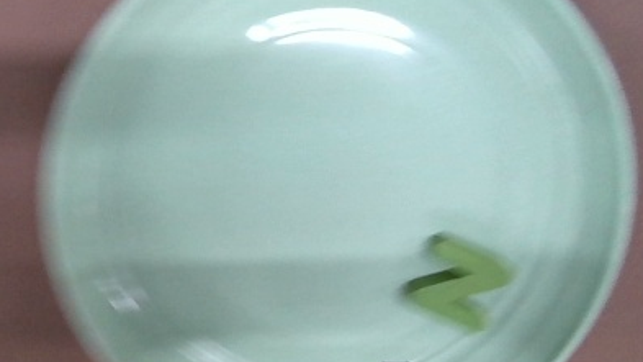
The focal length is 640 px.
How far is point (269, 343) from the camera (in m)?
0.243
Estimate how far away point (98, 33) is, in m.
0.207
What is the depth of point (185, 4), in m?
0.214
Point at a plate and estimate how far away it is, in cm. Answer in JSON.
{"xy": [336, 85], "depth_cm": 22.5}
